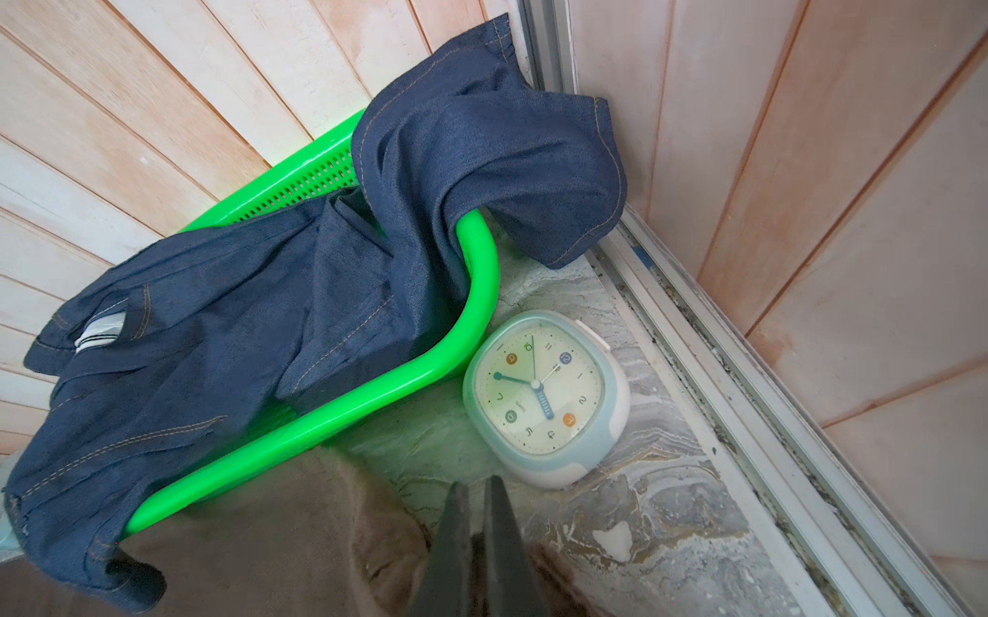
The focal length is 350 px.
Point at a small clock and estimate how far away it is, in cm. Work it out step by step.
Position in the image: (547, 397)
Endpoints: (493, 450), (603, 340)
Size in pixels = sqrt((603 - 493)**2 + (450 - 340)**2) = 156 px
Real size ~ 9.7 cm
Distance from the camera = focal length * real size / size in pixels = 350 * 9.7 / 156 = 21.8 cm
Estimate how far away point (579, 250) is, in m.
0.274
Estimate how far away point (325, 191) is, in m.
0.355
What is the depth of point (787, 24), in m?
0.143
